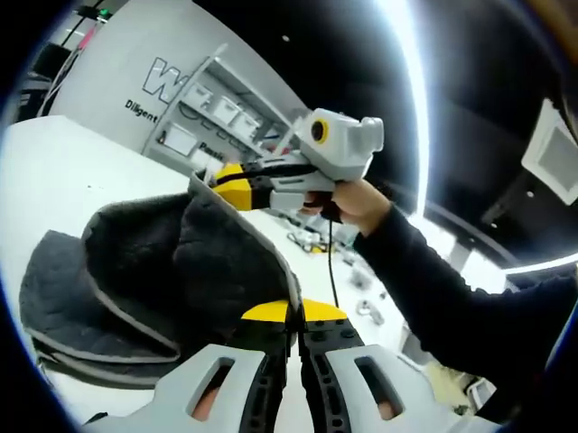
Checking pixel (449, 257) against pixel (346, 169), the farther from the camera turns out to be pixel (449, 257).
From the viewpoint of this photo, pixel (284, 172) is 21 cm away.
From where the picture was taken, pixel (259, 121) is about 278 cm away.
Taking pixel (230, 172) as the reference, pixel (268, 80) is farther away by 231 cm.
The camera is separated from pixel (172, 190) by 60 cm.
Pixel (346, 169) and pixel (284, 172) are 7 cm apart.
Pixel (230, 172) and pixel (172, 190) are 56 cm apart.
